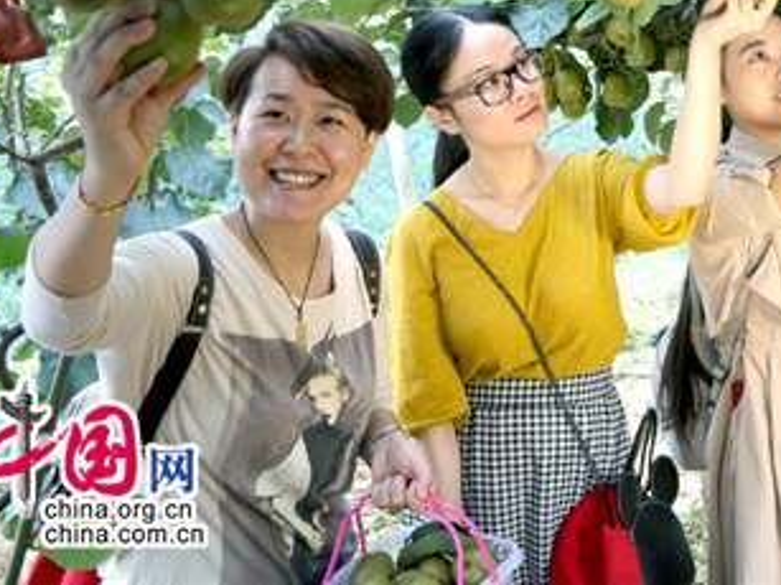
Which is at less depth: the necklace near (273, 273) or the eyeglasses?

Should be the necklace.

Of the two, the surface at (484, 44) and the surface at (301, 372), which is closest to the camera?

The surface at (301, 372) is nearer.

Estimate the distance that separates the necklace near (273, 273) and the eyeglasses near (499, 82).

Estimated: 1.6 feet.

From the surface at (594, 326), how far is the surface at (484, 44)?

Roughly 1.3 feet.

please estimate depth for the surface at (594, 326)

Somewhere near 8.8 feet.

